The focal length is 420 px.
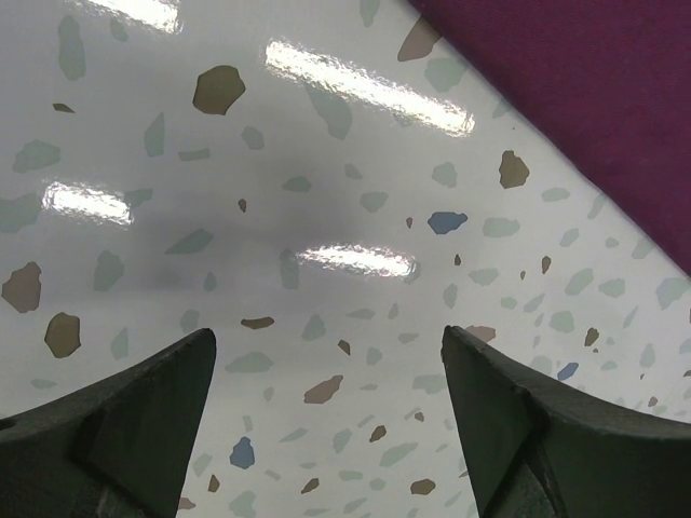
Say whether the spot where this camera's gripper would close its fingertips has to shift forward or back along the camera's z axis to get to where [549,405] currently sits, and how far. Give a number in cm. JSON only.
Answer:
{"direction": "back", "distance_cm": 7.0}

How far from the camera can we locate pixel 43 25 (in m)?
0.124

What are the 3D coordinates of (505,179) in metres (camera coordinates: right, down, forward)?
(0.070, -0.038, 0.192)

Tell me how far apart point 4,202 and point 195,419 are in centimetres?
9.7

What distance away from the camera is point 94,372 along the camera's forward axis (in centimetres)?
17.2

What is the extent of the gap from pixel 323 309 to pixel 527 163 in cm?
11.5

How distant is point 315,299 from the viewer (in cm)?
18.8

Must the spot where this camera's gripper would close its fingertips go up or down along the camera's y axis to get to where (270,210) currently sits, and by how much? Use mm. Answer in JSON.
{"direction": "up", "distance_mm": 45}

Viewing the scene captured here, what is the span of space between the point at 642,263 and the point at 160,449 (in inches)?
10.28

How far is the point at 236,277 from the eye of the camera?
174 millimetres

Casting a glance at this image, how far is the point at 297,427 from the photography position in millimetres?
215

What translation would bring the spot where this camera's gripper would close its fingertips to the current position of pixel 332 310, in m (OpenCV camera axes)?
(-0.001, -0.003, 0.045)

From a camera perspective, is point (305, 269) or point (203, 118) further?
point (305, 269)

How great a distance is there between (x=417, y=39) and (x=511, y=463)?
0.144m

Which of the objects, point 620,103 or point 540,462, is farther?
point 620,103

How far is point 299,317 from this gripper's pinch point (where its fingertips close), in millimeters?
44

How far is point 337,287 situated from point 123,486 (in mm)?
117

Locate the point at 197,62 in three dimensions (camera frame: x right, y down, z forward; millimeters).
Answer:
(-52, -67, 139)

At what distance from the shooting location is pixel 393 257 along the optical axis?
0.627 ft

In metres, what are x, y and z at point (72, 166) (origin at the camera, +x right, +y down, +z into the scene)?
(-0.094, -0.032, 0.141)

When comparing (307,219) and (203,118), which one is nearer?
(203,118)

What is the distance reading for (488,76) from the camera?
0.169 m

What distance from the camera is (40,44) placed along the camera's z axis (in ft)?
0.413

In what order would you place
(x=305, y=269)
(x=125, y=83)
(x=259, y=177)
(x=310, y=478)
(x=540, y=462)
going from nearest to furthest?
(x=540, y=462), (x=125, y=83), (x=259, y=177), (x=305, y=269), (x=310, y=478)

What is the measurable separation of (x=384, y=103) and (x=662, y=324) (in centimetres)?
24.0

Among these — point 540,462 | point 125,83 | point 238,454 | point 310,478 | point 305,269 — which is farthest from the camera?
point 310,478

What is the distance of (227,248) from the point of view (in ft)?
0.549
